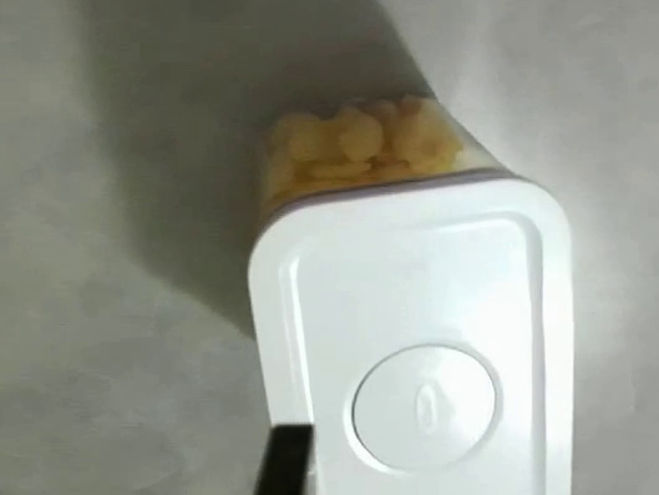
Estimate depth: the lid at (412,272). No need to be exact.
About 12 inches from the camera.
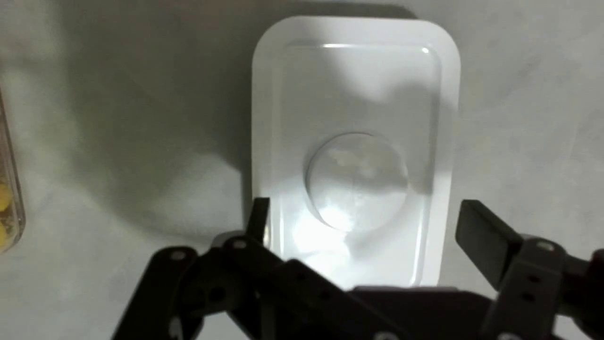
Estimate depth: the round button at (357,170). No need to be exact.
About 8 inches from the camera.
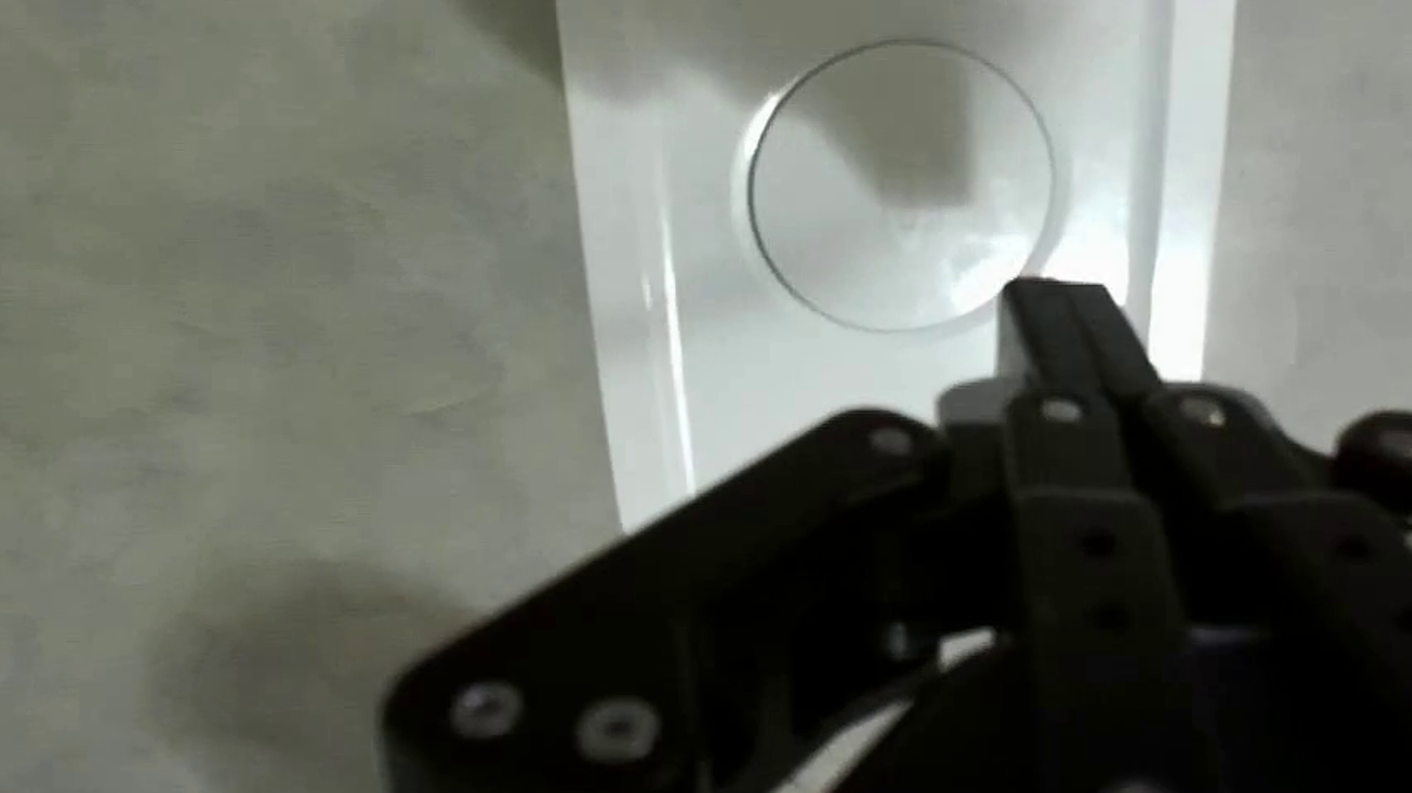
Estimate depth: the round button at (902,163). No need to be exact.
About 8 inches from the camera.
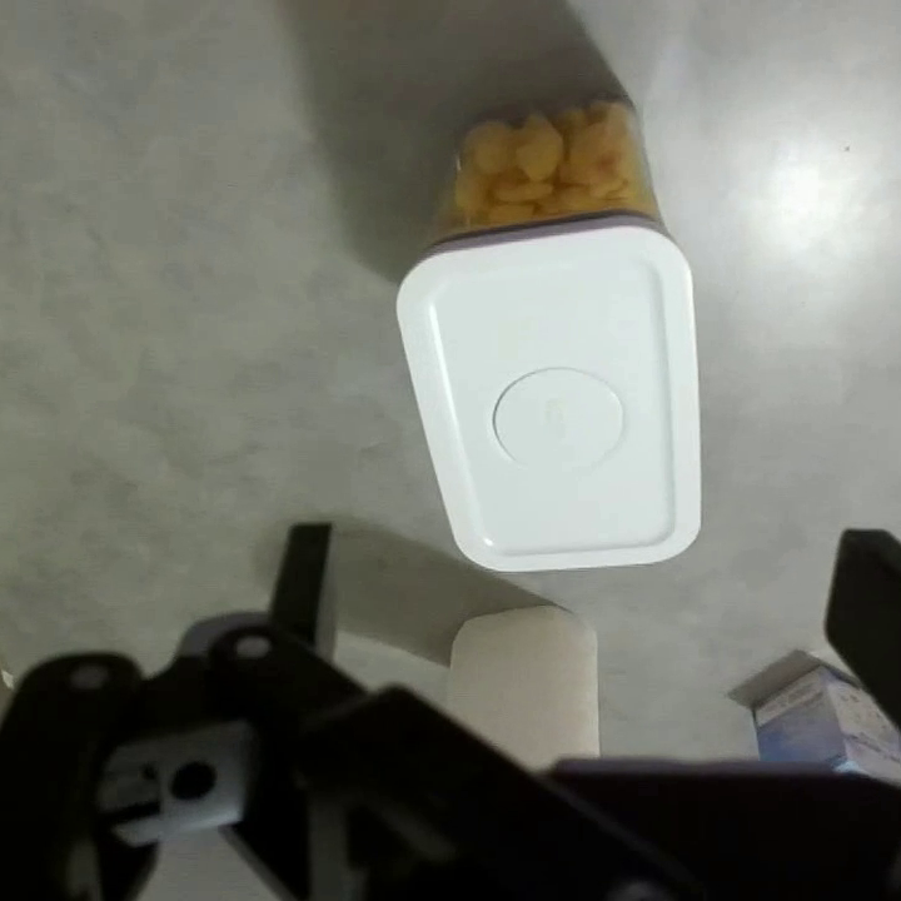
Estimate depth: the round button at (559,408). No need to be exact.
About 14 inches from the camera.
